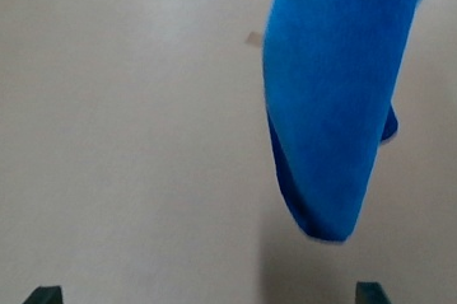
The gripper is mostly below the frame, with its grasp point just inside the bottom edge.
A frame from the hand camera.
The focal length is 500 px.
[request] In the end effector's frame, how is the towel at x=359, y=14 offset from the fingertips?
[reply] 62 mm to the right, then 99 mm up, then 64 mm forward
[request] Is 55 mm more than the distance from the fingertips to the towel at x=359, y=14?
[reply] no
